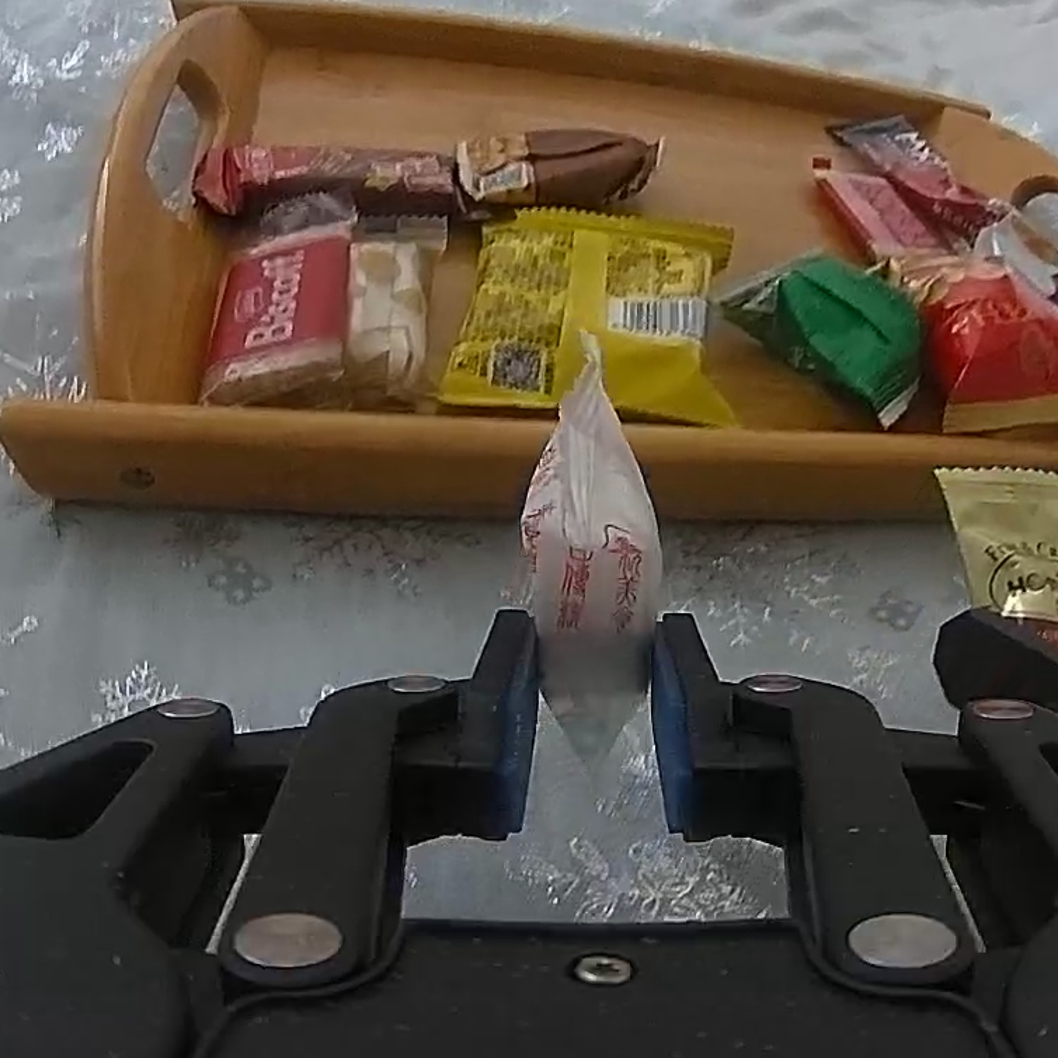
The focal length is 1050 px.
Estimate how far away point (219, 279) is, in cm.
27.2
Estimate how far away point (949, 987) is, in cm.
5.5
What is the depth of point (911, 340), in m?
0.283
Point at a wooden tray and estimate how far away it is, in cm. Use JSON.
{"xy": [421, 460], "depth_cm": 22.0}
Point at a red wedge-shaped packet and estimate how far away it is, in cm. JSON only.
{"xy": [1016, 357], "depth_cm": 27.4}
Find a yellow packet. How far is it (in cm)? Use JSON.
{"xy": [595, 317], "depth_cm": 27.2}
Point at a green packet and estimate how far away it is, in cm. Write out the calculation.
Location: (834, 329)
Edge pixels: (759, 275), (920, 374)
Size in the image = √((920 - 759)² + (374 - 275)²) = 189 px
True size ≈ 5.5 cm
Distance from the camera = focal length × true size / size in the image = 1050 × 5.5 / 189 = 30.6 cm
